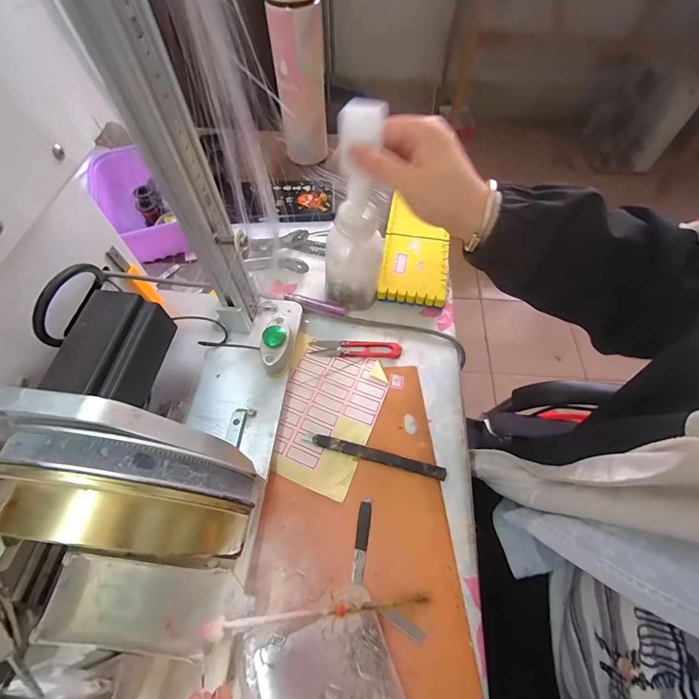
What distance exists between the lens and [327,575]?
0.289 meters

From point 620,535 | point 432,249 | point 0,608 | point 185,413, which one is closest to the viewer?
point 0,608

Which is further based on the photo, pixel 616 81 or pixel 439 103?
pixel 439 103

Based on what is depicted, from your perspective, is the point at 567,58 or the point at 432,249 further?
the point at 567,58

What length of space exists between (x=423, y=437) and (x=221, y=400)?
204 mm

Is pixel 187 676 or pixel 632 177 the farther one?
pixel 632 177

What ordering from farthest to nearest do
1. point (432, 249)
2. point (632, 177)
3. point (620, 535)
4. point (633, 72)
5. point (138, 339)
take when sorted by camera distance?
1. point (632, 177)
2. point (633, 72)
3. point (432, 249)
4. point (138, 339)
5. point (620, 535)

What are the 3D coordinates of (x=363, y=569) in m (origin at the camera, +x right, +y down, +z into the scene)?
(0.012, 0.184, 0.290)

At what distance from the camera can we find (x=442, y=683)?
0.837 ft

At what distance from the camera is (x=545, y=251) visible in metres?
0.284

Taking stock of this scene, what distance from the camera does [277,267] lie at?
44.7cm

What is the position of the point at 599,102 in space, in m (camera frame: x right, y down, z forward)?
(1.125, -1.112, 1.562)

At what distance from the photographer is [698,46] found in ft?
3.976

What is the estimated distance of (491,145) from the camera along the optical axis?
5.639ft

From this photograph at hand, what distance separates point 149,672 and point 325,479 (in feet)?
0.584

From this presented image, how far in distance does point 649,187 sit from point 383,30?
4.901 feet

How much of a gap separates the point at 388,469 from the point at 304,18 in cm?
51.0

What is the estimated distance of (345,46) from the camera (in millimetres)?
1681

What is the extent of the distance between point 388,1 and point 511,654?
80.25 inches

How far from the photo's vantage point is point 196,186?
0.806 ft

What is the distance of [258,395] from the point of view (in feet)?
1.135

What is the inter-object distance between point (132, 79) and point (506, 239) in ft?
0.891

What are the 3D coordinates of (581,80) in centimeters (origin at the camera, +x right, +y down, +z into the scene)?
(99.2, -115.2, 148.2)
